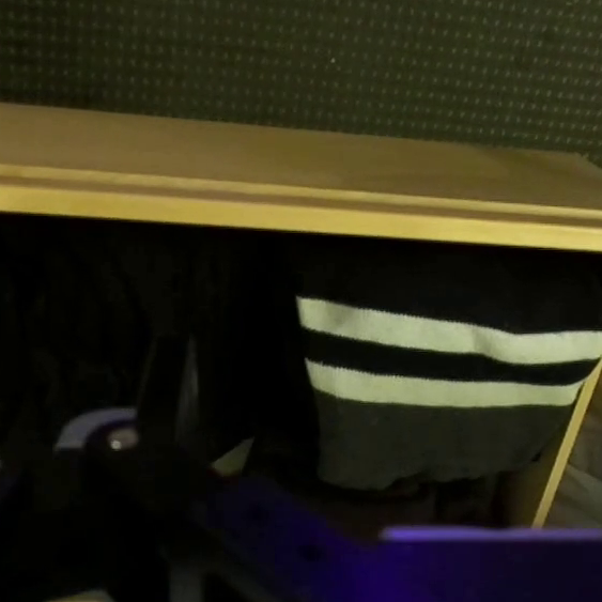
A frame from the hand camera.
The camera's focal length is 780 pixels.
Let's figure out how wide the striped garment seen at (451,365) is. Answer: 24.6cm
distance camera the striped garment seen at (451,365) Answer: 63.9cm
